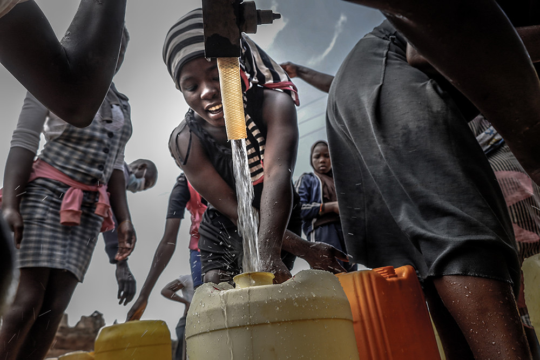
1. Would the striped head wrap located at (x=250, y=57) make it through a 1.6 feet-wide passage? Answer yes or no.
Yes.
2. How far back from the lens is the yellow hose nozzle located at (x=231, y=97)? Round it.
About 4 feet.
